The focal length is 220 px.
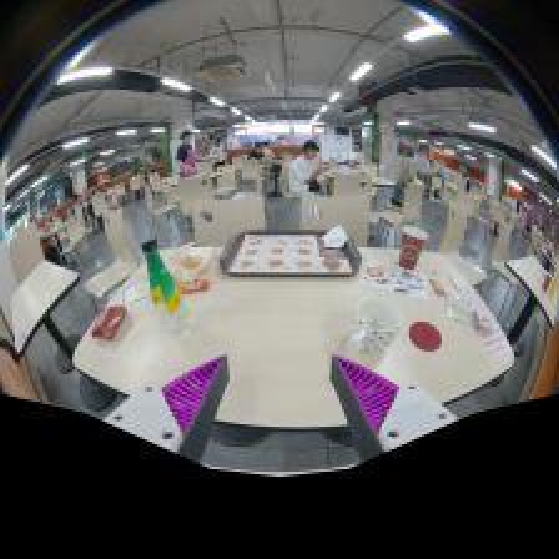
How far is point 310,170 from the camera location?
91.82 inches

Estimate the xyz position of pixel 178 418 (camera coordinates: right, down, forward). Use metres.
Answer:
(-0.044, 0.060, 0.071)

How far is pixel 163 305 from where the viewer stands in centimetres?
37.1

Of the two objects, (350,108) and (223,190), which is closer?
(223,190)

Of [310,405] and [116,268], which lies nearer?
[310,405]

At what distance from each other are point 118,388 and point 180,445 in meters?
0.40

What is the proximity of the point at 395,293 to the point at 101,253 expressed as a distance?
12.433ft

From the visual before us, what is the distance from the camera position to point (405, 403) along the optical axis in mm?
74

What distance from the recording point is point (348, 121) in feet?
19.04

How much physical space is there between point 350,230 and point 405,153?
23.801ft

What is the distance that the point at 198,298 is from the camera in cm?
52.7

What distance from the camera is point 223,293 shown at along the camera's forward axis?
0.54 meters

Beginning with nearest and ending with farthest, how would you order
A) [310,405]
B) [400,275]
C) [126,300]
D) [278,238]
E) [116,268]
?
[310,405] < [126,300] < [400,275] < [278,238] < [116,268]

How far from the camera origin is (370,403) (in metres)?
0.09

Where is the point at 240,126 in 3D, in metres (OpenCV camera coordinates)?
(-1.367, -5.193, 6.006)

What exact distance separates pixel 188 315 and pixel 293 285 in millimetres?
270

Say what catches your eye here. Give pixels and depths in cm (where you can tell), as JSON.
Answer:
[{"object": "red cup", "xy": [410, 250], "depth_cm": 57.9}, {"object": "pale table", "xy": [288, 338], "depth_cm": 42.0}, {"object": "clear glass cup", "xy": [375, 328]}, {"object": "green bottle", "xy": [158, 275], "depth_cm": 34.8}, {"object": "dark flat tray", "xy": [288, 253], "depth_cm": 69.5}]

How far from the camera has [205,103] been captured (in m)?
4.62
